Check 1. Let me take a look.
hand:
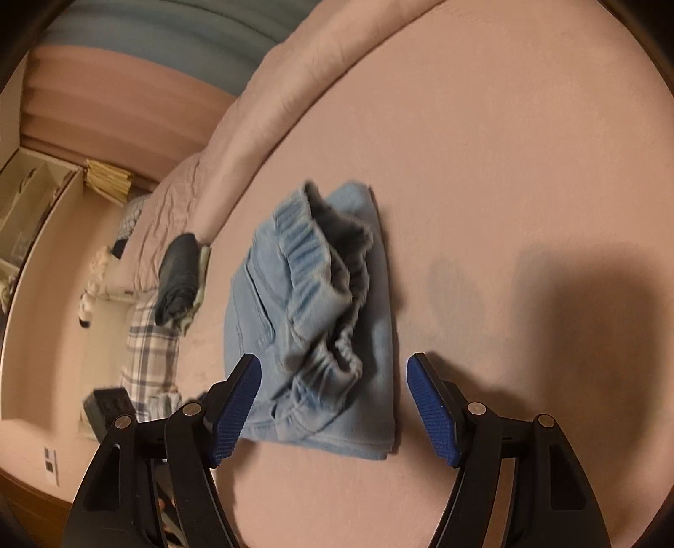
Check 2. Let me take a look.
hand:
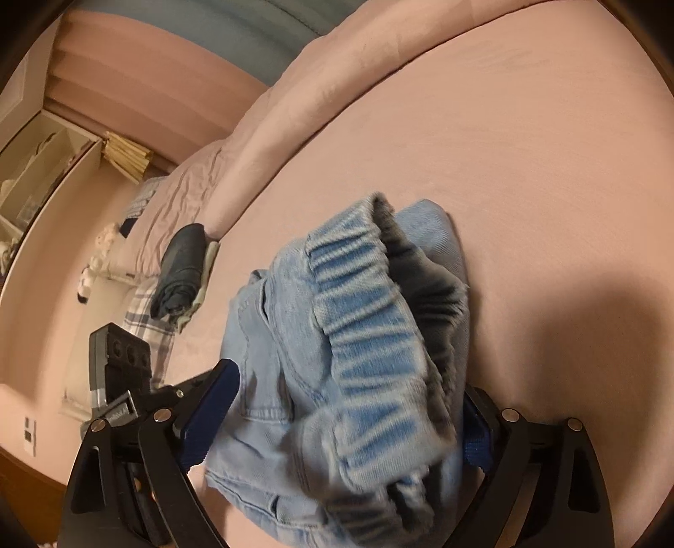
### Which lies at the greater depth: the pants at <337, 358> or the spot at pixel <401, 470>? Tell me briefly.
The pants at <337, 358>.

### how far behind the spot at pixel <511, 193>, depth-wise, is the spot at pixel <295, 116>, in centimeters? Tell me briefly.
Roughly 24.0 cm.

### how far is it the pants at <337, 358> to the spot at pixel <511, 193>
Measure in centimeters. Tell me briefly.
Approximately 10.7 cm.

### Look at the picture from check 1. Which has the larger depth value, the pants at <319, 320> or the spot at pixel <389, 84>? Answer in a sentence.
The spot at pixel <389, 84> is further away.

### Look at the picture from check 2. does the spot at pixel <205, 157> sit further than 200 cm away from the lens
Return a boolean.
False

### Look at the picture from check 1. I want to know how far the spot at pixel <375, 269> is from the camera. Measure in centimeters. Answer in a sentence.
The camera is 14.2 cm from the spot at pixel <375, 269>.

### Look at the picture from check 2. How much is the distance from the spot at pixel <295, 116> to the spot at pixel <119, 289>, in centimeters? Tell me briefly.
114.4 cm

